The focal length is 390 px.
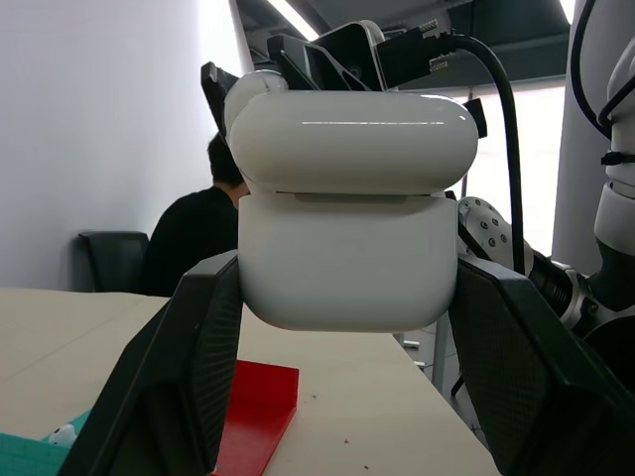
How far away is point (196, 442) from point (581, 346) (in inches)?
2.54

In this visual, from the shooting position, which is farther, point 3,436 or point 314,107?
point 3,436

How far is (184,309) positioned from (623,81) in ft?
1.055

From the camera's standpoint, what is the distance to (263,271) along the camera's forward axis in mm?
86

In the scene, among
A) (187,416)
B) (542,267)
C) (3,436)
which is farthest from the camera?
(542,267)

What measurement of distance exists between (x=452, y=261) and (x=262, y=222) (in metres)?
0.044

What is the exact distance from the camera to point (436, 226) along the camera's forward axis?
0.085 m

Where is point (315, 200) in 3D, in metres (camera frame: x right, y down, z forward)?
(-0.001, -0.008, 0.086)

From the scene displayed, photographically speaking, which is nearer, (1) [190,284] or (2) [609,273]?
(1) [190,284]

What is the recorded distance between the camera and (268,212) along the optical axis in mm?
86

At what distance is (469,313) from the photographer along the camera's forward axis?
8.4 centimetres

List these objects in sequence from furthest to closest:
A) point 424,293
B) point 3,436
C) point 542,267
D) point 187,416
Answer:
point 542,267, point 3,436, point 424,293, point 187,416

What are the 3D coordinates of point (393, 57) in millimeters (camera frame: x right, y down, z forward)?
(37, -90, 191)

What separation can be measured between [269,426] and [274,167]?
0.308 metres

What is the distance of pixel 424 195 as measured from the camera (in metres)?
0.085

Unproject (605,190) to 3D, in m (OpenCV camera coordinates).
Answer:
(0.220, -0.037, 0.294)

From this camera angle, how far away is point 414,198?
0.085 metres

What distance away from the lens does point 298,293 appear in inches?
3.36

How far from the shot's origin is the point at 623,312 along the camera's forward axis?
11.22 inches

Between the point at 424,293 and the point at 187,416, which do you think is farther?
the point at 424,293

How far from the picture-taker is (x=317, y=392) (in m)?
0.422

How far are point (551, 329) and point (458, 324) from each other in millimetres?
28
